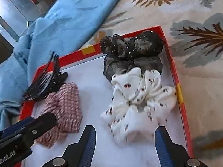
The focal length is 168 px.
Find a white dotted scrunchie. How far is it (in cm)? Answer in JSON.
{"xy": [138, 103], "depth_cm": 17.2}
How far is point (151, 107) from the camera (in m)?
0.17
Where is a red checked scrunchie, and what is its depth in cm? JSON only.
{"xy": [67, 105], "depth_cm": 21.7}
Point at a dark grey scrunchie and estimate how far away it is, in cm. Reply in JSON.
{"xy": [133, 51], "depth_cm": 21.1}
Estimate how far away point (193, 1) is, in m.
0.31
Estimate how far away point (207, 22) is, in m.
0.26
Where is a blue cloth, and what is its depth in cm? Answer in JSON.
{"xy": [73, 18], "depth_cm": 47.1}
